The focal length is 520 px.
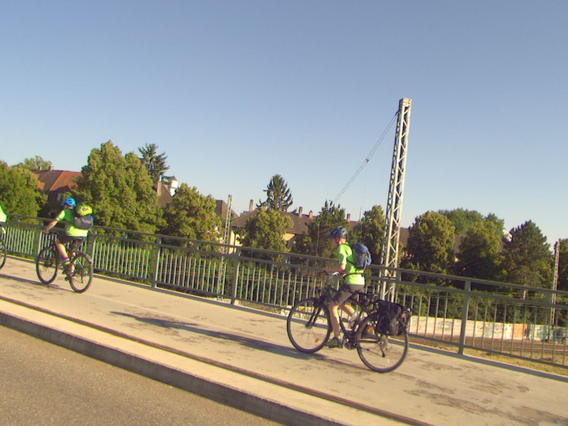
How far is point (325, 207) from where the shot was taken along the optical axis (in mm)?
68300

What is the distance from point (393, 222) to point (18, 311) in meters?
15.0

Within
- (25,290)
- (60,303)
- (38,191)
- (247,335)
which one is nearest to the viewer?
(247,335)

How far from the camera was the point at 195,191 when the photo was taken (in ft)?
257

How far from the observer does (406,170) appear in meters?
20.3

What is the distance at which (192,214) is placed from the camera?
76772 millimetres

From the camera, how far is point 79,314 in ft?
25.6

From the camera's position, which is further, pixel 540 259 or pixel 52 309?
pixel 540 259

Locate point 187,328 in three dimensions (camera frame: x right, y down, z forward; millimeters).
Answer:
(-1402, 1622, 7655)

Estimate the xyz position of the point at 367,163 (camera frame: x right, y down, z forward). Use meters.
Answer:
(3.81, -2.13, 23.75)

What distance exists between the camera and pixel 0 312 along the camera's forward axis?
291 inches

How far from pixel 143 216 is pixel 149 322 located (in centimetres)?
6704

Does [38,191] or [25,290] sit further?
[38,191]

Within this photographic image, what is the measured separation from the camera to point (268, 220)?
78058 millimetres

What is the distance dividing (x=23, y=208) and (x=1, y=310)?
59.9 metres

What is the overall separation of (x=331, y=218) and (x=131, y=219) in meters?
26.6

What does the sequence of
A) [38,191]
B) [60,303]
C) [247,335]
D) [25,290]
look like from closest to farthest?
1. [247,335]
2. [60,303]
3. [25,290]
4. [38,191]

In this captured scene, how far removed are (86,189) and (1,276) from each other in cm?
6288

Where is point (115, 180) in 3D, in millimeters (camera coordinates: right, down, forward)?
(-22314, -4151, 71456)

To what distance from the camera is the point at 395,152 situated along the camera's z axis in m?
20.6

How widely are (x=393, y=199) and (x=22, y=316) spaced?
15.1 m

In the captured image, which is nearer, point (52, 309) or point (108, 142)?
point (52, 309)

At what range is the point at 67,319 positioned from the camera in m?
7.33
